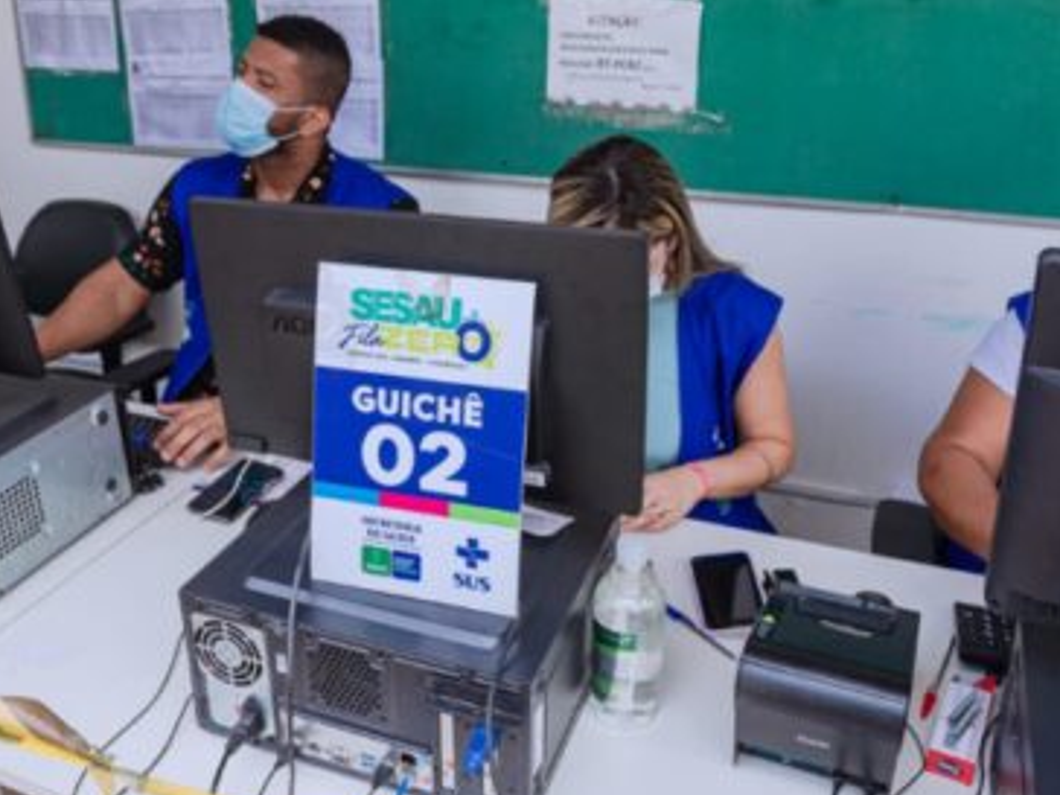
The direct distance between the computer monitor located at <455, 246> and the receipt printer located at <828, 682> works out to 0.500 meters.
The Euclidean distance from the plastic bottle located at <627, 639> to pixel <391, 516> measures 0.246 meters.
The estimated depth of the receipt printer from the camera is 1.077 meters.
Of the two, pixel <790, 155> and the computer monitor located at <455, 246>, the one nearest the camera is the computer monitor located at <455, 246>.
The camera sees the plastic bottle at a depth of 1.145 meters.
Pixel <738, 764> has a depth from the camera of 1.140 meters.
